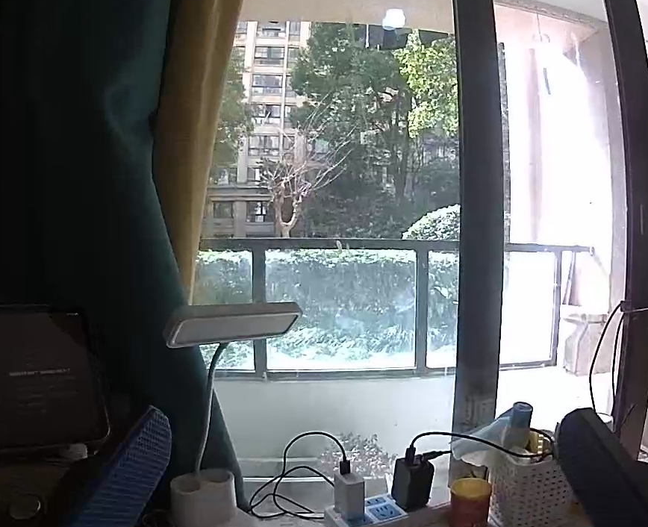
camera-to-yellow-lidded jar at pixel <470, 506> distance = 48.0 centimeters.
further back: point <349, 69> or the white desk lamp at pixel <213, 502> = Point <349, 69>.
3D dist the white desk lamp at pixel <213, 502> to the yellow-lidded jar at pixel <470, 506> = 31.2 centimeters.
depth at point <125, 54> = 39.5 centimeters.
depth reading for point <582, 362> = 66.6 centimeters.
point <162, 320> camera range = 46.1 centimeters.
